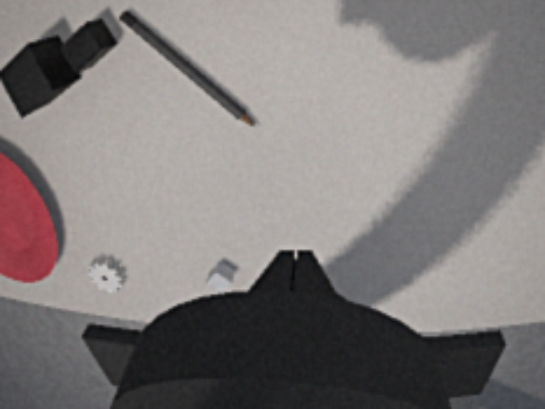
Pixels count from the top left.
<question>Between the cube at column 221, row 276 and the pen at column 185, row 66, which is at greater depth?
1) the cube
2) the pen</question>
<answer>1) the cube</answer>
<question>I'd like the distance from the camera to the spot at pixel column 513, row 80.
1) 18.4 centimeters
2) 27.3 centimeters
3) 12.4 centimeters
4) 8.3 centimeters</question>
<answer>2) 27.3 centimeters</answer>
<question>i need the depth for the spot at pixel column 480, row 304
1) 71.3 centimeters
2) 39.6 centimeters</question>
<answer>2) 39.6 centimeters</answer>
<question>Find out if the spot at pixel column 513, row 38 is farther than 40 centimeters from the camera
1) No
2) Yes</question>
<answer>1) No</answer>
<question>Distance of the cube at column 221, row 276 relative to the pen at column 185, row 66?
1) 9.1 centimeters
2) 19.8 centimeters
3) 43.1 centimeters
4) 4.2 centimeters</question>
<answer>2) 19.8 centimeters</answer>
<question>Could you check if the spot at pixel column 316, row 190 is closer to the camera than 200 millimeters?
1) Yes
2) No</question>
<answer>2) No</answer>
